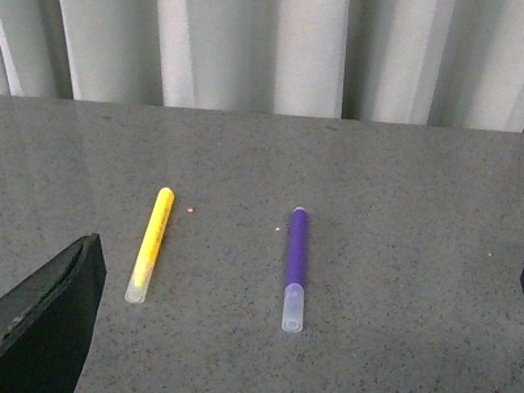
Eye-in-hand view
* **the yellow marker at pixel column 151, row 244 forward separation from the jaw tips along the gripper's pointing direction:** 27 centimeters
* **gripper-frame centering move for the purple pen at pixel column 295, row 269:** 2 centimeters to the right, 23 centimeters down
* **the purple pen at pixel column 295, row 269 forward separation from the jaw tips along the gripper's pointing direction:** 25 centimeters
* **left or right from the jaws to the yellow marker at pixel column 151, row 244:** Left
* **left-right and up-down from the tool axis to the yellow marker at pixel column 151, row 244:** 10 centimeters to the left, 23 centimeters down
